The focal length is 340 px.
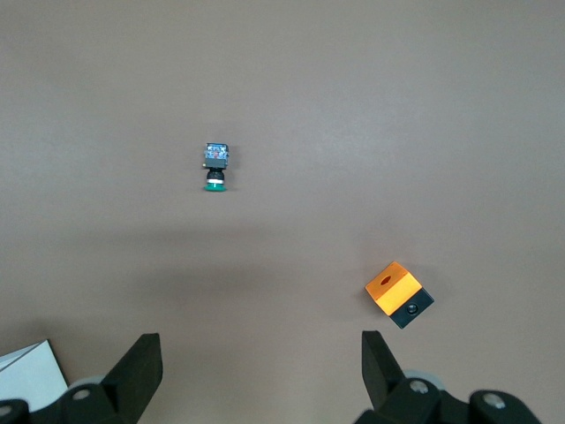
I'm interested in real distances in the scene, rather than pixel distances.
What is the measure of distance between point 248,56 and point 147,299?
1.527ft

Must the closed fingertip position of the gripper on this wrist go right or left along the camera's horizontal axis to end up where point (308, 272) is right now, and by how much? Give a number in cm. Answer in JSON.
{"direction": "right", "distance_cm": 5.4}

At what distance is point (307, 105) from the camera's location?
0.583 metres

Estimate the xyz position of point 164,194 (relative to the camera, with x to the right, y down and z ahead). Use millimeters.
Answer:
(-212, -33, 602)

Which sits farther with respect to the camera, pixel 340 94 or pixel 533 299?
pixel 533 299

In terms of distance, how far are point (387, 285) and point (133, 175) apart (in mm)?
473

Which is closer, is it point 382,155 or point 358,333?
point 382,155

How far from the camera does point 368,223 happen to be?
0.607 m

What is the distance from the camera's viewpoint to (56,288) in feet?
2.038

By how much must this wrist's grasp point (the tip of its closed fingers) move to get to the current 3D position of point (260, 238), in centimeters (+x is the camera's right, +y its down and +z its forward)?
(-3.1, -1.4, 44.7)

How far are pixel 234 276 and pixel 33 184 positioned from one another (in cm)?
39.2

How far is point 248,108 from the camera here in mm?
584

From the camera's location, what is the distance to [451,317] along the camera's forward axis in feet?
2.055

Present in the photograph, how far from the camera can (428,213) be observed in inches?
23.79

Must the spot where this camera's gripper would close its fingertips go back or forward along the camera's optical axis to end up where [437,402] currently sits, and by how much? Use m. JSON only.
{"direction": "back", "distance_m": 0.066}

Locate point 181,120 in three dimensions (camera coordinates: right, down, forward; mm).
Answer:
(-178, -160, 588)

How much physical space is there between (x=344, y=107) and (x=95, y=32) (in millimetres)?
440

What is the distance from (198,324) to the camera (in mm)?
629

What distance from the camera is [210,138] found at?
1.938 feet

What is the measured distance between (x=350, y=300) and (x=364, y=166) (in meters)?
0.243

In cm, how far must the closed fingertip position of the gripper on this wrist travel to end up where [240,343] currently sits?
50.8

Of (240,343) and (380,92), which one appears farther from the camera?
(240,343)

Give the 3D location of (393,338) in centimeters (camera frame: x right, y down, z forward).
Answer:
(20.2, 23.3, 63.2)

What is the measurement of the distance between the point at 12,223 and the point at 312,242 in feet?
1.771

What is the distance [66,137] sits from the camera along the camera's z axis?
591 millimetres
